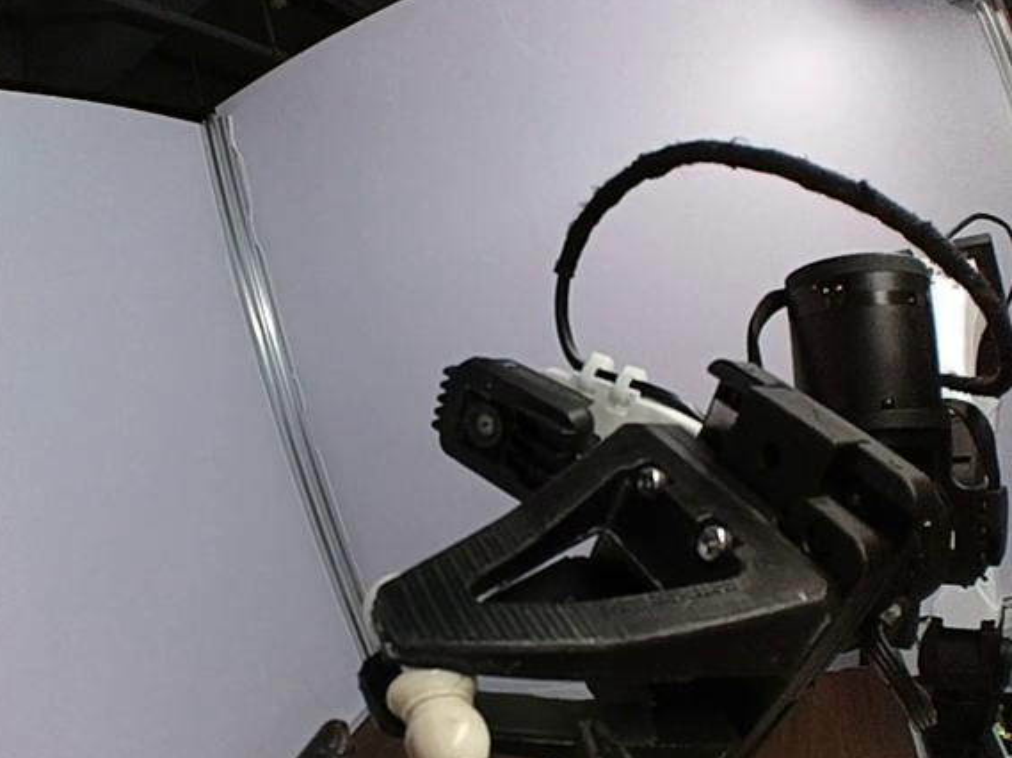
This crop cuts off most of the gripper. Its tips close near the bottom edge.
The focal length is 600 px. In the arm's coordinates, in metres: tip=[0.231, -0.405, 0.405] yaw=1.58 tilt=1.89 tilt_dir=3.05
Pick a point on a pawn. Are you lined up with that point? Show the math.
Pawn: at (449, 733)
Where the gripper would land if it went straight down: (465, 749)
Gap right in the picture: about 0.001 m
Gap up in the picture: about -0.011 m (as if seen from straight overhead; perspective puts the point's pixel above the landing spot)
Picture right, in the arm's axes = (cos(yaw), sin(yaw)) = (cos(1.58), sin(1.58)) = (-0.009, 1.000)
Picture up, in the arm's axes = (-sin(yaw), cos(yaw)) = (-1.000, -0.009)
Move = gap right * picture right + gap up * picture up = 0.001 * (-0.009, 1.000) + (-0.011) * (-1.000, -0.009) = (0.011, 0.001) m
New position = tip + move = (0.231, -0.405) + (0.011, 0.001) = (0.242, -0.404) m
Distance to move = sqrt(0.011^2 + 0.001^2) = 0.011 m
Lined up (within 0.02 m)? 0.011 < 0.02, so yes
